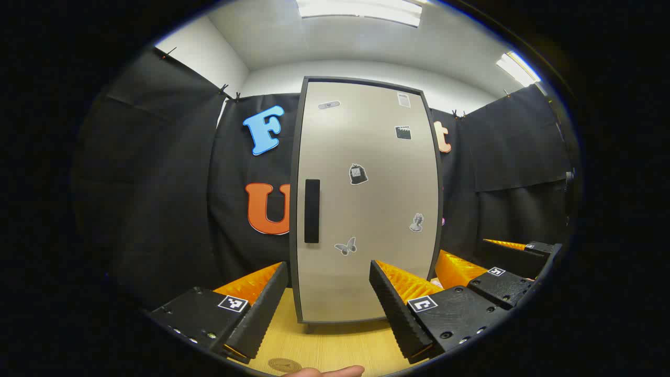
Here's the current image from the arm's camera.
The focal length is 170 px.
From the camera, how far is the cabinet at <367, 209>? Somewhere near 35.5 centimetres.
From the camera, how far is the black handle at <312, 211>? Somewhere near 34.0 centimetres.
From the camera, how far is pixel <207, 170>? Somewhere near 73.4 centimetres.
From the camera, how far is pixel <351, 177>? Somewhere near 35.9 centimetres.
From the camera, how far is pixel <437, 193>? Somewhere near 36.5 centimetres.
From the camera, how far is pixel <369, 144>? Somewhere near 36.8 centimetres.
